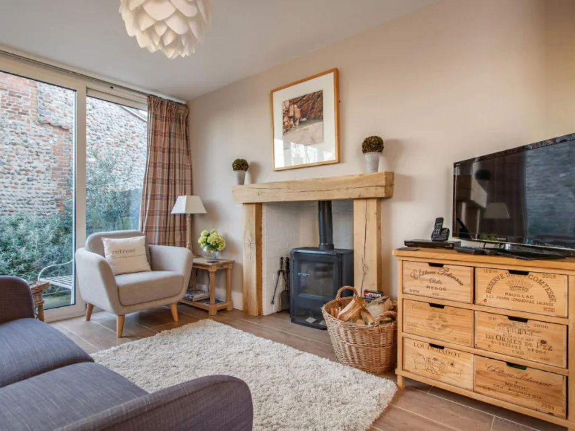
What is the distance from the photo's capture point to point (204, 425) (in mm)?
549

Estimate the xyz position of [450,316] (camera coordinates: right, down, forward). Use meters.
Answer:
(0.85, 0.53, 1.75)

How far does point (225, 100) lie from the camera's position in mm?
3716

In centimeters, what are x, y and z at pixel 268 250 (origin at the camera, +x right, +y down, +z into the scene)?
(-20, 35, 329)

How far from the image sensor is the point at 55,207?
314cm

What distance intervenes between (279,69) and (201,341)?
2.56 metres

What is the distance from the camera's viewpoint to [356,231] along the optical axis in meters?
2.56

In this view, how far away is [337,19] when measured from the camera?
2.50 m

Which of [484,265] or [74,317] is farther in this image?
[74,317]

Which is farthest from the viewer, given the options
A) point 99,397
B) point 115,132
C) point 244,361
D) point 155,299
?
point 115,132

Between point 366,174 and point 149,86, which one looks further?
point 149,86

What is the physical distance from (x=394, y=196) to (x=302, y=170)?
912 mm

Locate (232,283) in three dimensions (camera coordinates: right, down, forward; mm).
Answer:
(-603, 744, 3600)

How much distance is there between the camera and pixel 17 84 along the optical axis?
294 centimetres

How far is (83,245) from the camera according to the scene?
3.27 m

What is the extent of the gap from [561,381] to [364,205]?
147 centimetres

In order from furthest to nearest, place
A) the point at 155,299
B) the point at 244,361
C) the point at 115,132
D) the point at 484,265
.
the point at 115,132, the point at 155,299, the point at 244,361, the point at 484,265

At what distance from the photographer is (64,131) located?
10.5 feet

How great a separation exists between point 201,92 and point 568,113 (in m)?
3.40

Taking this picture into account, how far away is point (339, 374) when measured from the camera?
1.99 metres

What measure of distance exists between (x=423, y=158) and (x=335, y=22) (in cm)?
124

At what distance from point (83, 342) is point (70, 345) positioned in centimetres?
136

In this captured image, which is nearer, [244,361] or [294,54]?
[244,361]
